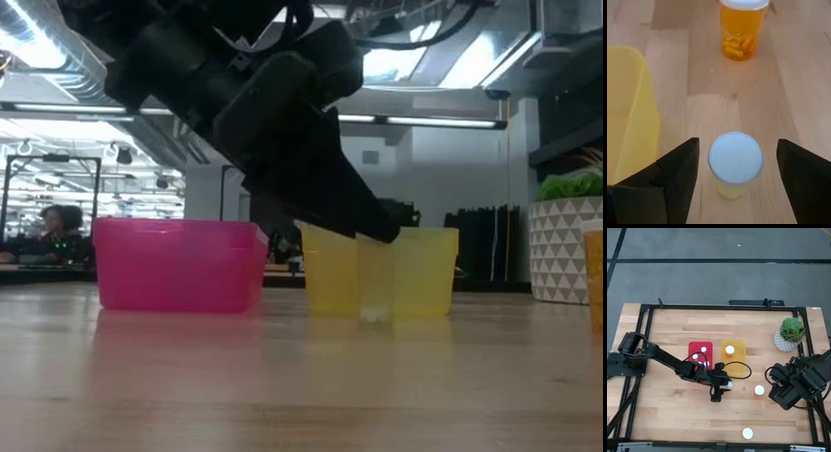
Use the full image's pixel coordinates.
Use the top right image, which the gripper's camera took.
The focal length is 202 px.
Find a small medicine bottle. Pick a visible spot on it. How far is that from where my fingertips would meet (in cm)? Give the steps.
Where the fingertips would meet: pixel (739, 149), depth ≈ 11.0 cm
Small medicine bottle: pixel (734, 160), depth ≈ 9.8 cm
Ahead = object depth - fingertip depth = 9.8 - 11.0 = -1.2 cm
Right of the fingertips ≈ -0.4 cm
Down from the fingertips ≈ 0.3 cm
Distance = √(ahead² + right² + down²) = √((-1.2)² + (-0.4)² + 0.3²) = 1.3 cm
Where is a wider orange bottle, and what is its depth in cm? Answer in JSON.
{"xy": [744, 28], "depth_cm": 18.2}
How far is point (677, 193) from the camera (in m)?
0.072
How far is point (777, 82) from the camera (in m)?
0.200
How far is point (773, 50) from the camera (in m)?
0.223
